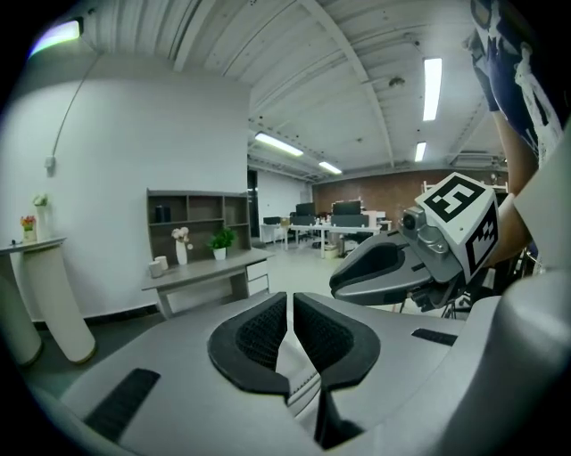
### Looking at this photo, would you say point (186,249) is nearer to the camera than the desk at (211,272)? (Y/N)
N.

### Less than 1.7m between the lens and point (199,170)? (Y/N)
Y.

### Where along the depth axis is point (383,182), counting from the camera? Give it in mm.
3934

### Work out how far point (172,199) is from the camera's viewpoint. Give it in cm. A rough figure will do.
88

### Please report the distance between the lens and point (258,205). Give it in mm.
4231

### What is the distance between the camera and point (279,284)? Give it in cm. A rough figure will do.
193

